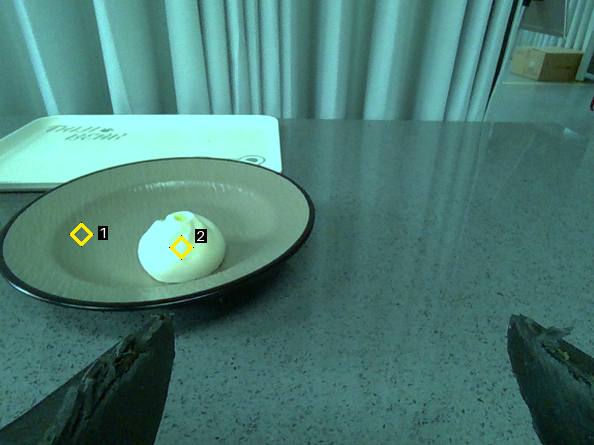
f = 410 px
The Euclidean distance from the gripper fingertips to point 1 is 27.5 centimeters.
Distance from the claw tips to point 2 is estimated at 17.8 centimeters.
